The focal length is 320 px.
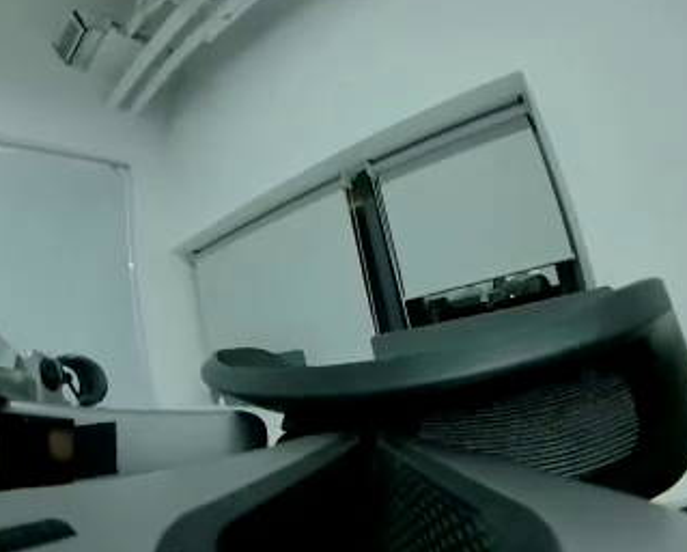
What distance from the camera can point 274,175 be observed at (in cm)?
152.7

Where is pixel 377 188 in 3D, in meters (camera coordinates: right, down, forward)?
(0.151, -0.392, 1.420)

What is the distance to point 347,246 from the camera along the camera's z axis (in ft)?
4.803

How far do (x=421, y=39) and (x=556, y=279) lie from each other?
3.517 ft

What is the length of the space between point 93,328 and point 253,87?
1.606m

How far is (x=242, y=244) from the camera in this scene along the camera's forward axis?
1863 millimetres

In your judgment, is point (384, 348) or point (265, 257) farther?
point (265, 257)

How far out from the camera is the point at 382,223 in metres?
1.409

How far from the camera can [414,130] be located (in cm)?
122.1

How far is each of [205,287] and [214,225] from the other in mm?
478

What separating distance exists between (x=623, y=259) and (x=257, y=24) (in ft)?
7.229

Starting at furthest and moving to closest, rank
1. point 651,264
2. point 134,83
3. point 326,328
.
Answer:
point 134,83
point 326,328
point 651,264

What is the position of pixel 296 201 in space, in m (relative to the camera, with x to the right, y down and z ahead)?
(-0.244, -0.379, 1.637)

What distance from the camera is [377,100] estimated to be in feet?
3.994

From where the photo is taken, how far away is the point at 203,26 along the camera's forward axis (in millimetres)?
1491

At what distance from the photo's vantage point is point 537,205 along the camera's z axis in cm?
106.3

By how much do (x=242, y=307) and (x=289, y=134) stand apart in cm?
99.1

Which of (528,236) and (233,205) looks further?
(233,205)

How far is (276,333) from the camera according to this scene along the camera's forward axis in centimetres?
171.3

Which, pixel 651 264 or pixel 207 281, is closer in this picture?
pixel 651 264

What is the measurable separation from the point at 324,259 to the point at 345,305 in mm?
242

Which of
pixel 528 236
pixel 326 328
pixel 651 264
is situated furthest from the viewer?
pixel 326 328

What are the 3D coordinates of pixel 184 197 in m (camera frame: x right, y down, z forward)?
(-1.039, -0.507, 1.995)
